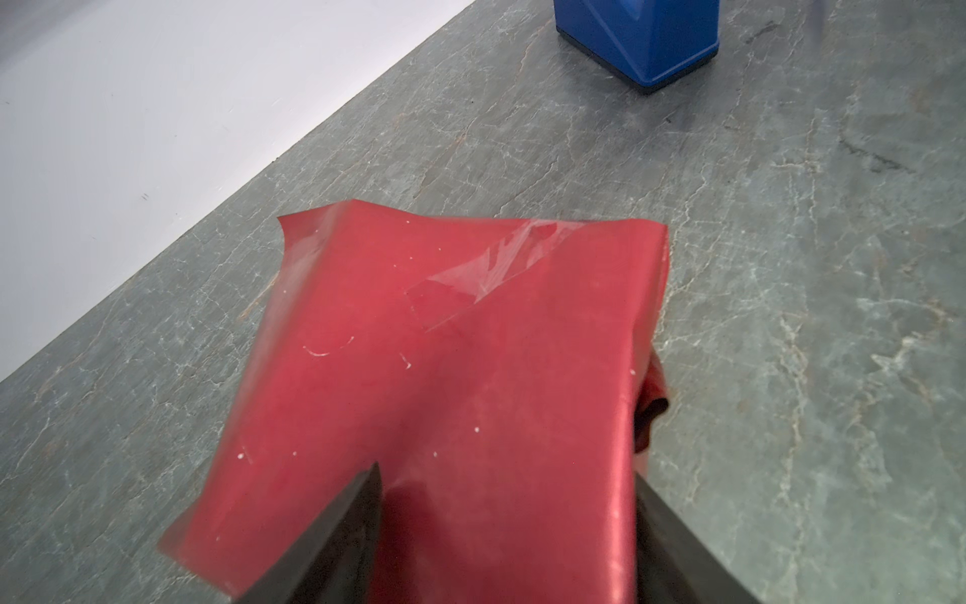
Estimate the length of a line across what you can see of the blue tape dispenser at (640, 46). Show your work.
Real size ≈ 11.8 cm
Edges: (575, 46), (718, 46)
Size in pixels = 718 - 575 = 143 px
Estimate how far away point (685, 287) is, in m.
0.180
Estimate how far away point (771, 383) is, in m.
0.148
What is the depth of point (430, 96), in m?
0.363
